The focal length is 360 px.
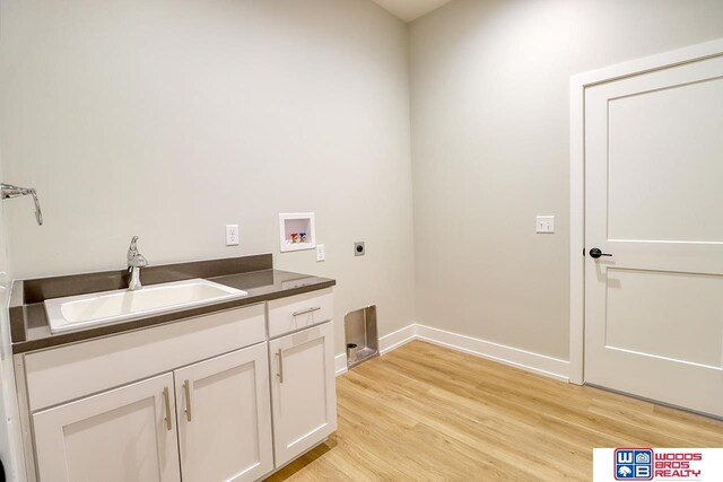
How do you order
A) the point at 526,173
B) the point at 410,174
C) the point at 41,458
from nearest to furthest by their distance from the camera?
the point at 41,458, the point at 526,173, the point at 410,174

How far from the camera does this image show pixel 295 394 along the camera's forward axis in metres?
1.67

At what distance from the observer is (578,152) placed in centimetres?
231

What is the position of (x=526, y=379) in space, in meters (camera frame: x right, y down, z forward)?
(1.16, 0.97, 2.53)

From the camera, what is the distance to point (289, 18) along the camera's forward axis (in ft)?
7.48

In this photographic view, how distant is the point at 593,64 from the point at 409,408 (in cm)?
239

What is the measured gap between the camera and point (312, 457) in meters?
1.79

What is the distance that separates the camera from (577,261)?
2.38 meters

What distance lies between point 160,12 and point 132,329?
60.5 inches

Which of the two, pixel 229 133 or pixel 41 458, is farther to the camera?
pixel 229 133

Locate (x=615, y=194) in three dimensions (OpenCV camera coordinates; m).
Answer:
(1.55, -0.28, 2.21)

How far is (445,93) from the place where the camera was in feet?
9.68

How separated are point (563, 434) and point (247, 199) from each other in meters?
2.15

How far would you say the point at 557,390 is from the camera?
2371 mm

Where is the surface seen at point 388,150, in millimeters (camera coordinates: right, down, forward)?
(222, -756, 3029)

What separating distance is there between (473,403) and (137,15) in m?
2.76

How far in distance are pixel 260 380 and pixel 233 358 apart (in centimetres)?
18

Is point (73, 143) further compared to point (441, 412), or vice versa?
point (441, 412)

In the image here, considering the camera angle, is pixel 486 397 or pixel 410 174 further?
pixel 410 174

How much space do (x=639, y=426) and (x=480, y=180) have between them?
70.9 inches

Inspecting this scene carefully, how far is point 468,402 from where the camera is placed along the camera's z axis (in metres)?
2.25

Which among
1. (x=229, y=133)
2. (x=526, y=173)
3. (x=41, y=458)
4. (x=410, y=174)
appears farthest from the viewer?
(x=410, y=174)

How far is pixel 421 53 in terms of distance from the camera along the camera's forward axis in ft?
10.1
